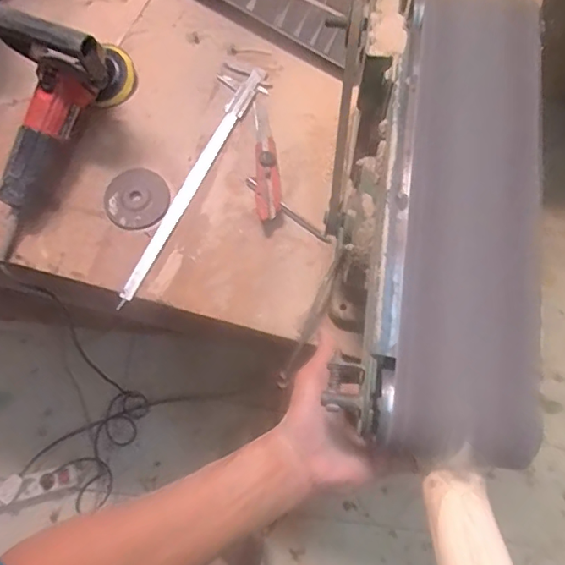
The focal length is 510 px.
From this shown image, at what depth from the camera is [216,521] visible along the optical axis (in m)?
0.384

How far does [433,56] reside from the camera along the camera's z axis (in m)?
0.448

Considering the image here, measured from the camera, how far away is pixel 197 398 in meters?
1.307

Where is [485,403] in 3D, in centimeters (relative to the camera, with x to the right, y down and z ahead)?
(13.8, 8.3, 35.1)

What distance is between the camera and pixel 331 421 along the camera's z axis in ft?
1.391

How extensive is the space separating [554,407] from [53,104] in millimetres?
1254

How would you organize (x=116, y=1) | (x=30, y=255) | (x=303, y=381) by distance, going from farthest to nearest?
1. (x=116, y=1)
2. (x=30, y=255)
3. (x=303, y=381)

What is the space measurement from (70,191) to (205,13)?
343 mm

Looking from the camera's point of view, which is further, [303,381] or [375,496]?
[375,496]

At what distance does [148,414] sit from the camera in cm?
129.6

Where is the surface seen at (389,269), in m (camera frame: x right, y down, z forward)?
(0.081, -0.010, 0.390)

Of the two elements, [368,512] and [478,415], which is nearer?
[478,415]

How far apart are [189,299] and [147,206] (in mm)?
147

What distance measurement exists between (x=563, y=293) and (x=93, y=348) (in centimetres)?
122.6

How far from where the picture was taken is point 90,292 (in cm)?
126.9

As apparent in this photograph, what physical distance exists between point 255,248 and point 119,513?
15.43 inches

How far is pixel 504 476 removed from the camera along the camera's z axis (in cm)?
123.9

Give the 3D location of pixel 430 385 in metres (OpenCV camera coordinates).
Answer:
(0.105, 0.072, 0.362)

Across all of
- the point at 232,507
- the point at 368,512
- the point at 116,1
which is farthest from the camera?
the point at 368,512

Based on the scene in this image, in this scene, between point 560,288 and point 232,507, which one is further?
point 560,288

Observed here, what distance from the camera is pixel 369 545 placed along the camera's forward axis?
122.0 centimetres

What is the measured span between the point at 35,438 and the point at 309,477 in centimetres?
115.1

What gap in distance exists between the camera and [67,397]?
4.342 feet
